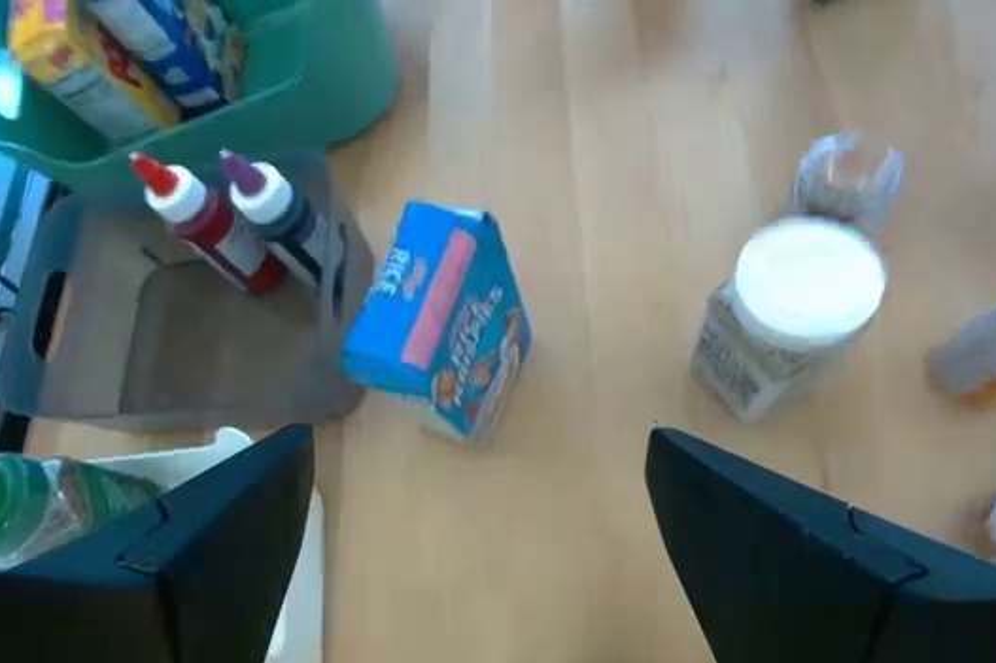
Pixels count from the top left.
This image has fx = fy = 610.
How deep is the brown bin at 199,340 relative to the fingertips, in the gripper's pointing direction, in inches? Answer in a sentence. The forward offset of the brown bin at 199,340 from the gripper's fingertips along the approach axis is 11.2 in.
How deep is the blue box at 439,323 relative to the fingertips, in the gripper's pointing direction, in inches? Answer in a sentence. The forward offset of the blue box at 439,323 from the gripper's fingertips along the approach axis is 4.5 in.
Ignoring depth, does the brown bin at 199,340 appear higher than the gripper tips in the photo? Yes.
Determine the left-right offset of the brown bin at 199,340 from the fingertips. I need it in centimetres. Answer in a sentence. Compared with the fingertips, the brown bin at 199,340 sits off to the side by 15.9 cm left.
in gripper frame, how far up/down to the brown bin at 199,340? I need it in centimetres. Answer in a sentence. The TCP, moving up or down in the gripper's own frame to center on the brown bin at 199,340, needs to go 8.0 cm down.
